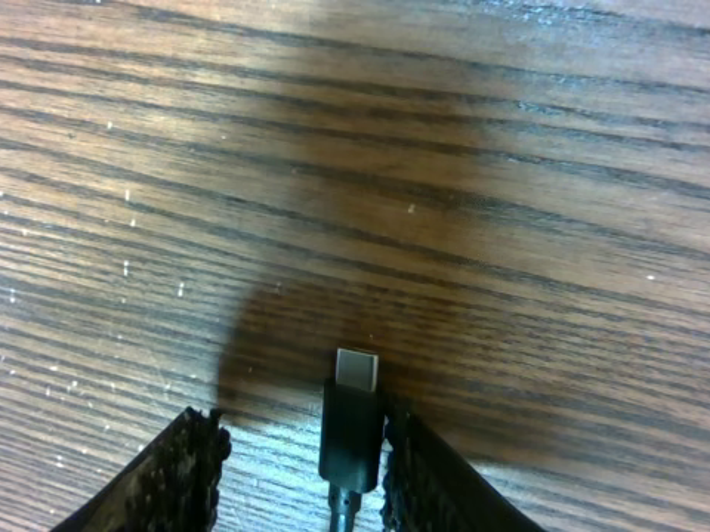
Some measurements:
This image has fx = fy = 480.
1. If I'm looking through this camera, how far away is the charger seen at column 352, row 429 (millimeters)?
91 millimeters
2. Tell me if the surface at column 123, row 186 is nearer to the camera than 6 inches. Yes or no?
yes
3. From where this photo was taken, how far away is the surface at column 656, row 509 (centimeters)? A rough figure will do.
10 centimeters
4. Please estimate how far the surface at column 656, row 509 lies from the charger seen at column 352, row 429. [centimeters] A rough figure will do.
6 centimeters
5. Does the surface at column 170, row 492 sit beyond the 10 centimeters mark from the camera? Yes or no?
no
